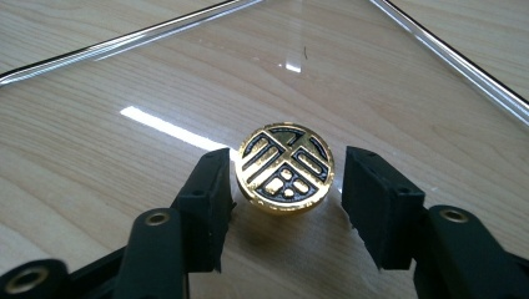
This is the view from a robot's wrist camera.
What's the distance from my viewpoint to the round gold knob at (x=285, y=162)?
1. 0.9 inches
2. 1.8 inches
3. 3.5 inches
3. 3.5 inches
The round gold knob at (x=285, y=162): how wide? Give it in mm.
31 millimeters
